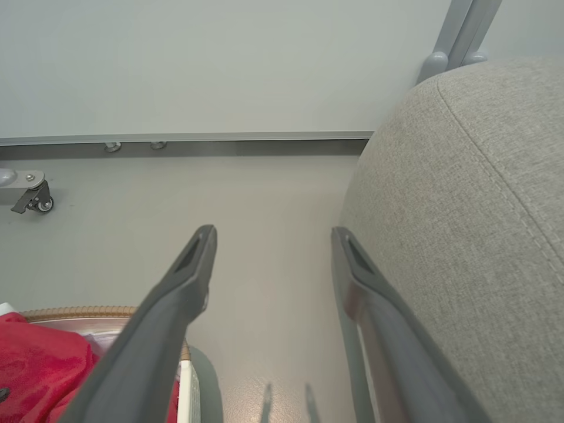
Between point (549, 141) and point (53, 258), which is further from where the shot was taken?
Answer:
Point (53, 258).
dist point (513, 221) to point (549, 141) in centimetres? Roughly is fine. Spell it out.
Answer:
Six centimetres.
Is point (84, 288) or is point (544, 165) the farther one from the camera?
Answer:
Point (84, 288).
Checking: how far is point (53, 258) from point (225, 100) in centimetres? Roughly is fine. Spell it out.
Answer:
Forty-three centimetres.
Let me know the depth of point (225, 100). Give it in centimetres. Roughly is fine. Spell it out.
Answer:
Fifty-three centimetres.
